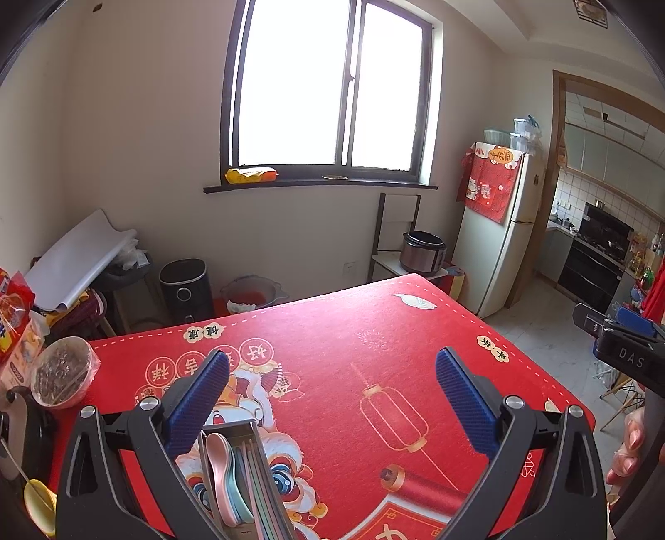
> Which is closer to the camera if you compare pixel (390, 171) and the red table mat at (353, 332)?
the red table mat at (353, 332)
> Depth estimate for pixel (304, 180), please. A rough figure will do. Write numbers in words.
one thousand two hundred forty millimetres
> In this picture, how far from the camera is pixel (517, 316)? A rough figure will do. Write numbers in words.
one thousand nine hundred ten millimetres
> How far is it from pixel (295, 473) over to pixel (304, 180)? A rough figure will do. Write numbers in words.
one thousand two hundred twenty-nine millimetres
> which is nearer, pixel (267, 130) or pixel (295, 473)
pixel (295, 473)
